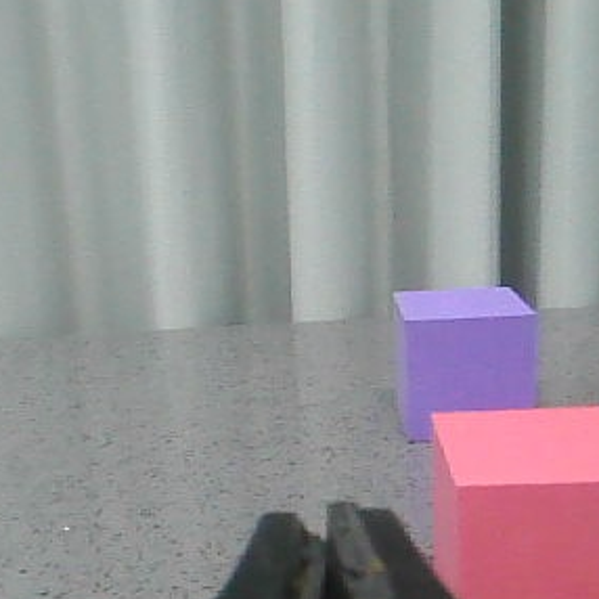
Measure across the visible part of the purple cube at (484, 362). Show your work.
True size ≈ 6.5 cm
Endpoints: (396, 365), (536, 361)
Apparent size = √((536 − 396)² + (365 − 361)²) = 140 px
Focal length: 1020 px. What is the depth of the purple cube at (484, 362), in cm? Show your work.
Distance = focal length × true size ÷ apparent size = 1020 × 6.5 ÷ 140 = 47.4 cm
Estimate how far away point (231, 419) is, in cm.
53.1
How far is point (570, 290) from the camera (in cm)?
73.4
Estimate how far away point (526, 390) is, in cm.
48.2
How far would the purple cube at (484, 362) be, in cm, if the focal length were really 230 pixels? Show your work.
Distance = focal length × true size ÷ apparent size = 230 × 6.5 ÷ 140 = 10.7 cm
